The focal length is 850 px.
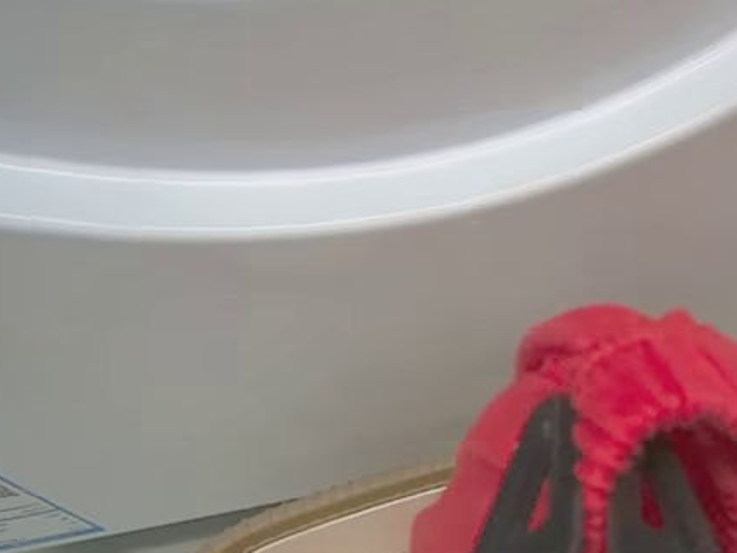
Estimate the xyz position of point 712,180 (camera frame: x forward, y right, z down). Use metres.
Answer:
(0.256, 0.109, -0.030)

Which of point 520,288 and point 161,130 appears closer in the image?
point 161,130

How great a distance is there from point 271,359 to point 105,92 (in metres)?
0.120

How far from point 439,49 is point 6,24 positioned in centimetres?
10.9

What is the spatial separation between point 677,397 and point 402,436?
319 mm

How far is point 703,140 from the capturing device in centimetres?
24.1

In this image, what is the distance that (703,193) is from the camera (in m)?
0.262

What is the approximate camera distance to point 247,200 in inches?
10.92

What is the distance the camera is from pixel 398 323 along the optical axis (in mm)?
319

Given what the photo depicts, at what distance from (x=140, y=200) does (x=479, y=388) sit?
160 millimetres

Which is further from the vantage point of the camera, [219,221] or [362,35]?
[219,221]

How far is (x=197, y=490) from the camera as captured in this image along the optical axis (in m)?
0.427

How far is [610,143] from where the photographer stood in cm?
25.0

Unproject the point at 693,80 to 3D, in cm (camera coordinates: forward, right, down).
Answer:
(23.7, 9.5, -5.8)

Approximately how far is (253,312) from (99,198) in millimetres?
63

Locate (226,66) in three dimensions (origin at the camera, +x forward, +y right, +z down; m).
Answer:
(0.248, -0.038, -0.057)

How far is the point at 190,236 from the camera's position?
277 millimetres

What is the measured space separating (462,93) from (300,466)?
0.225 m

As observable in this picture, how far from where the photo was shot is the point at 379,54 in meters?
0.244

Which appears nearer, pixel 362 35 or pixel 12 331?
pixel 362 35

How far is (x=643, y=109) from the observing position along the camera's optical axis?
24.5cm
